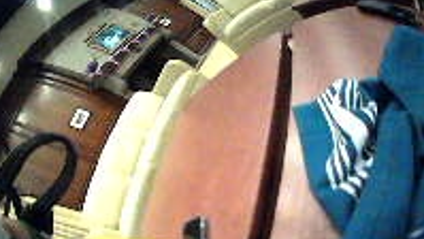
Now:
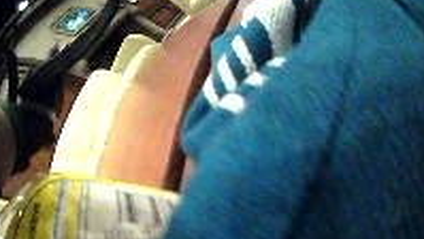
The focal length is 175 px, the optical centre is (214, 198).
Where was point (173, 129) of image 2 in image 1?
[261, 169]
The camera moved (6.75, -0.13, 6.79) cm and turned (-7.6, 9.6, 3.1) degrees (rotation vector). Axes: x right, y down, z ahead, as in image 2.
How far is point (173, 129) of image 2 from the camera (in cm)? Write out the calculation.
Match in image 1: (261, 169)
Lens distortion: too large to triangulate
Depth by eye ≈ 17.6 cm
